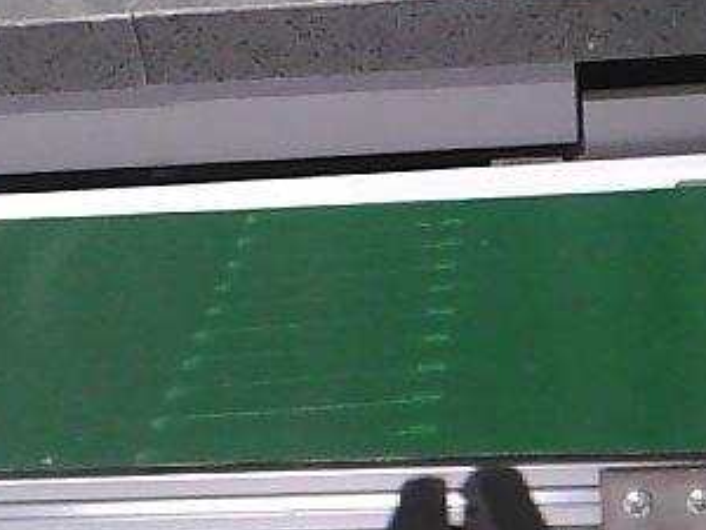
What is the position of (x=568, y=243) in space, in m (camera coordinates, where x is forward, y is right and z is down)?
(0.385, 0.072, -0.007)

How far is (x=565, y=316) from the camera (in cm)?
34.7

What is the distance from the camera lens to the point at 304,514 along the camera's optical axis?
308 millimetres

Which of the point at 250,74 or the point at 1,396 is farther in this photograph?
the point at 250,74

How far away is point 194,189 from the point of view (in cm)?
63.3

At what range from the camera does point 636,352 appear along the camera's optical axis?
326 millimetres

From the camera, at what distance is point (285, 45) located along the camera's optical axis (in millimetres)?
585

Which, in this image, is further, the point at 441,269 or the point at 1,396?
the point at 441,269

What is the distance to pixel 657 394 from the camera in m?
0.307

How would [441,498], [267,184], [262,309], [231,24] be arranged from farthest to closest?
[267,184]
[231,24]
[262,309]
[441,498]

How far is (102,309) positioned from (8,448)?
7.1cm

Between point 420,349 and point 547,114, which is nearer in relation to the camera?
point 420,349

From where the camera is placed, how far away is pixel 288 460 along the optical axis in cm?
30.5

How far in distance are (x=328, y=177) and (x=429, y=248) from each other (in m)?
0.242

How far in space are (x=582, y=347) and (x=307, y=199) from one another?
29.4 centimetres

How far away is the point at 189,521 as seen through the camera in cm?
31.5

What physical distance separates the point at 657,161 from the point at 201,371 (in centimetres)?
33.2

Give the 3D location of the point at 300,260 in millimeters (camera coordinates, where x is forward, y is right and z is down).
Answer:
(399, -18, -2)

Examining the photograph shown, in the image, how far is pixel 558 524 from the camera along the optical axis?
0.300m

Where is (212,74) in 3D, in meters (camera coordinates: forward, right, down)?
(0.598, -0.071, -0.097)

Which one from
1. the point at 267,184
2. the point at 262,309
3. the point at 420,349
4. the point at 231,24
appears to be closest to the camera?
the point at 420,349

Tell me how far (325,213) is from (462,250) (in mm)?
61

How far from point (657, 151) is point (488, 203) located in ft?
0.735
